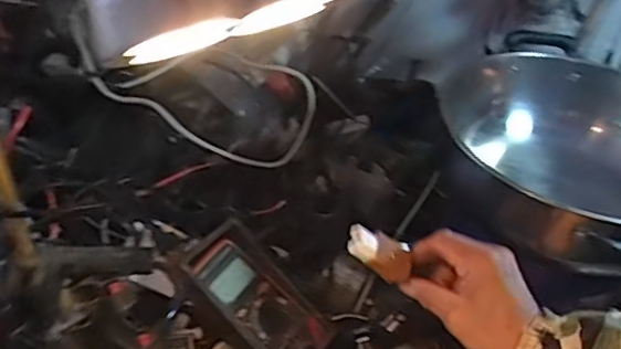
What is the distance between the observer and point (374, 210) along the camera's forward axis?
0.952m

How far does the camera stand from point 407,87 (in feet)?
3.513

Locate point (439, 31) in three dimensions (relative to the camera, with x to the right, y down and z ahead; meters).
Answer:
(0.229, -0.255, 1.140)

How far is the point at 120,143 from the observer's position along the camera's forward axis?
0.963 metres

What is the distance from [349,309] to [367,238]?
373 millimetres

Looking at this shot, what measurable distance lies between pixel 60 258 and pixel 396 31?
761 millimetres

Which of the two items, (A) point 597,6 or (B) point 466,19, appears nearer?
(A) point 597,6

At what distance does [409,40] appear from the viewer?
46.42 inches

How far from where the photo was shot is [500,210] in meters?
0.928

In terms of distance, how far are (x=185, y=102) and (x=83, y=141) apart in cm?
16.8

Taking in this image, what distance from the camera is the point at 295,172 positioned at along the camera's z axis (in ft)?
3.278

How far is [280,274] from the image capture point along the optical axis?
2.733ft

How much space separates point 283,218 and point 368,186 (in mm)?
141

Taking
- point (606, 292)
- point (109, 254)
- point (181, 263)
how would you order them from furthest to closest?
point (606, 292) → point (181, 263) → point (109, 254)

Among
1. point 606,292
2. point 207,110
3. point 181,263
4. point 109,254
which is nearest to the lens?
point 109,254

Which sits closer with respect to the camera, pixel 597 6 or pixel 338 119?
pixel 597 6

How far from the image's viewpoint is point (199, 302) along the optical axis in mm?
771

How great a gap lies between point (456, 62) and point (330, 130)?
292mm

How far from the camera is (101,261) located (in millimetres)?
645

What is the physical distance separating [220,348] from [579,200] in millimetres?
539

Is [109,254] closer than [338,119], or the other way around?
[109,254]

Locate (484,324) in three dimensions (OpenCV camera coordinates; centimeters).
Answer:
(13.3, 11.5, 49.0)

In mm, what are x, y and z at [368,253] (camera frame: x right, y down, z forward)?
(47, 65, 523)
